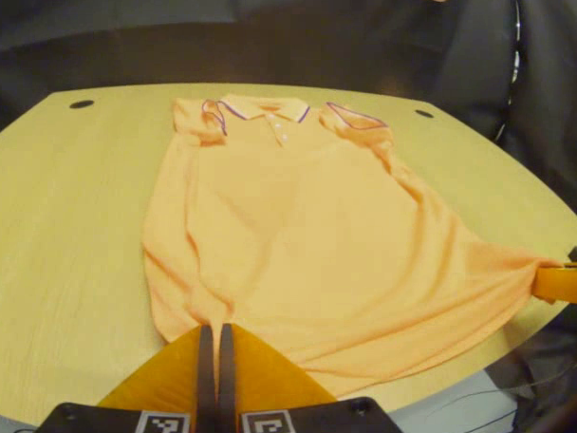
the orange polo shirt at (309, 236)–the wooden table at (15, 245) distance: 29.6 centimeters
the point at (23, 105)–the point at (326, 418) distance: 103.8 centimeters
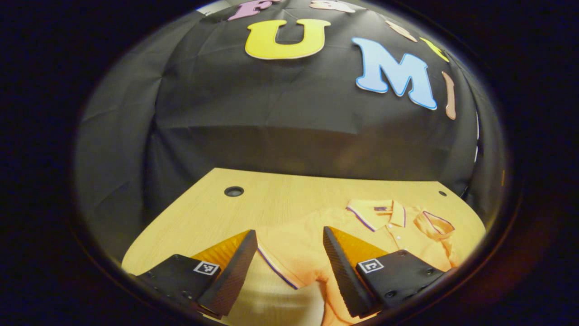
the point at (344, 103)–the light wooden table at (272, 198) distance: 41.9 centimeters
the point at (199, 159)–the point at (401, 208) distance: 75.9 centimeters
